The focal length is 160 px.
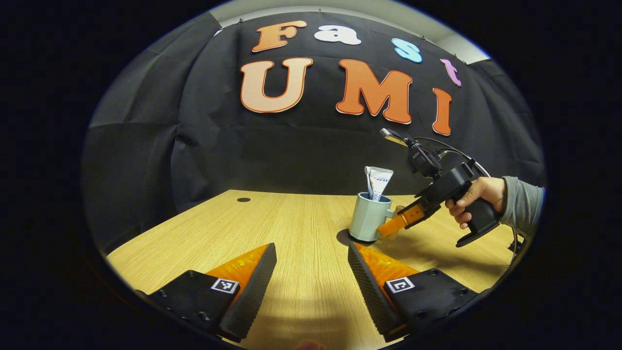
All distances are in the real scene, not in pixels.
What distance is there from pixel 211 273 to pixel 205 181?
2.245ft

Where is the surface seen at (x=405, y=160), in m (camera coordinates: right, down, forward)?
(0.475, -0.110, 0.685)

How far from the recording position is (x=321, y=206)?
23.09 inches

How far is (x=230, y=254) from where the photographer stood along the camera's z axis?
0.252 metres

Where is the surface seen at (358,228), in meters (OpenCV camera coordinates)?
(0.111, 0.130, 0.338)

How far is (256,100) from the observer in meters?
0.559

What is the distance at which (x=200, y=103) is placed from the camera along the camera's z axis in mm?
471

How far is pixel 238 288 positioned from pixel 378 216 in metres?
0.314

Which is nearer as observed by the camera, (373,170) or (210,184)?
(373,170)

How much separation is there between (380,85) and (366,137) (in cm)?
30.3

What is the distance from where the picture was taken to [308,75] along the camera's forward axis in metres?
0.529

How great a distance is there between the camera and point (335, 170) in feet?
2.265

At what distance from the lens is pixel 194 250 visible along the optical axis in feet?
0.751

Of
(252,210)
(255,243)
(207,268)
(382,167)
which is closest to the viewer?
(207,268)

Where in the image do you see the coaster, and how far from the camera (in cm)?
(345,237), 36.8 cm

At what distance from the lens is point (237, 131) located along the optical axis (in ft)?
1.998

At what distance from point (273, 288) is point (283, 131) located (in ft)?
2.008

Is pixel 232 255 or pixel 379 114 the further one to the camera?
pixel 379 114
